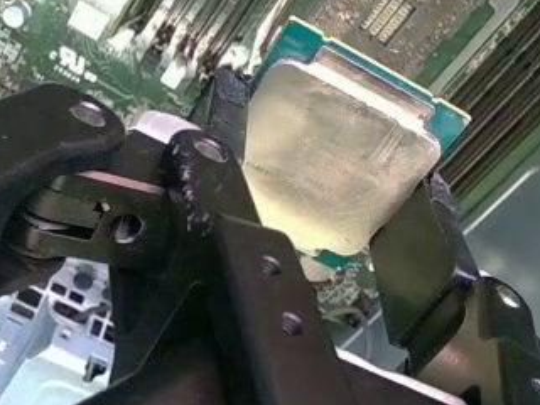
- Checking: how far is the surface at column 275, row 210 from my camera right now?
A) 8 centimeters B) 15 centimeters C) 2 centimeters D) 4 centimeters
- B)
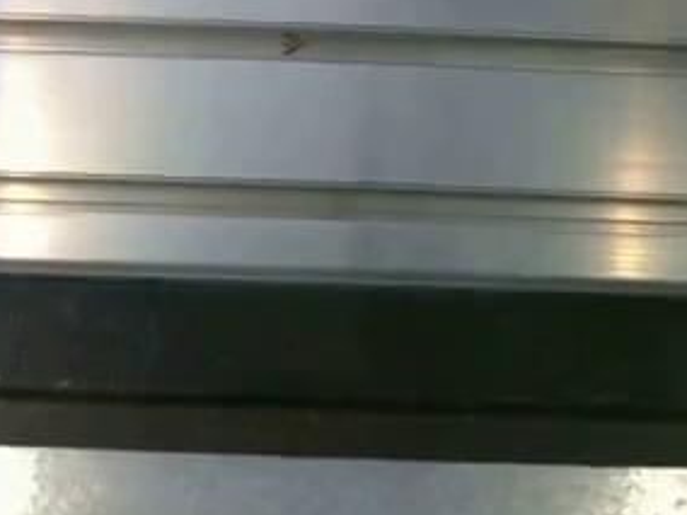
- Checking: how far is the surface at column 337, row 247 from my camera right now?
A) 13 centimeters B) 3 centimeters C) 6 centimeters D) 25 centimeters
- D)
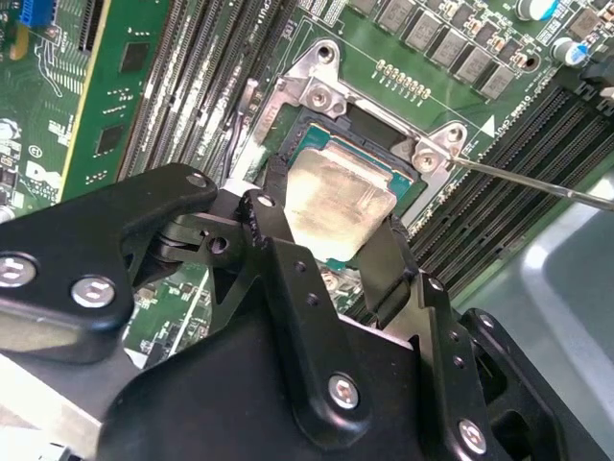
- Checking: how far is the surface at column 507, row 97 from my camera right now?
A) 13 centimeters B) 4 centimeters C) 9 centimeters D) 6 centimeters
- A)
